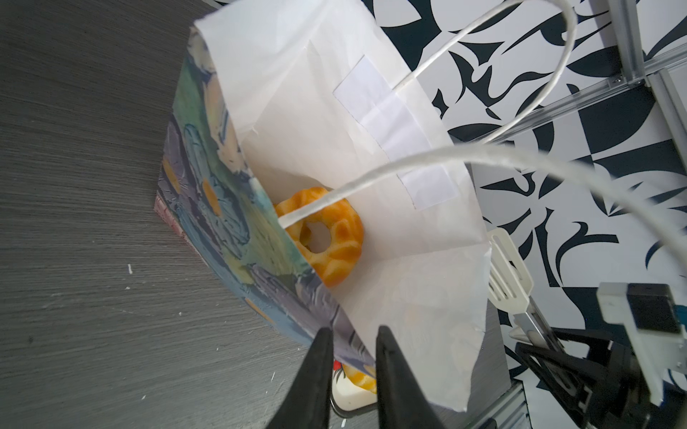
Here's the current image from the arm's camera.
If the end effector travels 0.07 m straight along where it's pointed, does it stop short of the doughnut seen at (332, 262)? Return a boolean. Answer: True
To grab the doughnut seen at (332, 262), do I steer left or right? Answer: Left.
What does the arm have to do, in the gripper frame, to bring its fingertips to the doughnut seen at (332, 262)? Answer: Left 0.015 m / down 0.075 m / forward 0.139 m.
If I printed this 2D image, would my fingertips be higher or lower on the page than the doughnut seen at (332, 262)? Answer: Lower.
